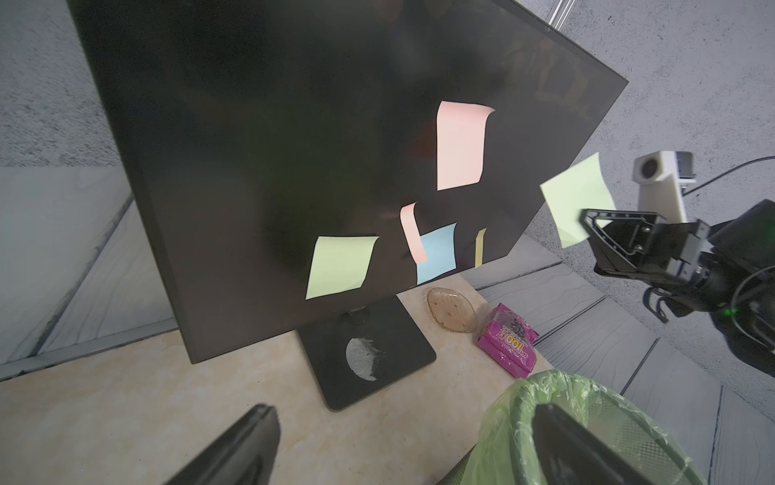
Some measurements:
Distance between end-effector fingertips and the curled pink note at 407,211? 24.4 centimetres
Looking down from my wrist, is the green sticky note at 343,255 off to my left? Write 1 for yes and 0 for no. 1
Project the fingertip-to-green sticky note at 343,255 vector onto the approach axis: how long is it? 21.0 centimetres
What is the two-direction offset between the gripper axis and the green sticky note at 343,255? left by 5.7 centimetres / down by 5.5 centimetres
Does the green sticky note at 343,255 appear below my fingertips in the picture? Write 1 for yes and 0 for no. 0
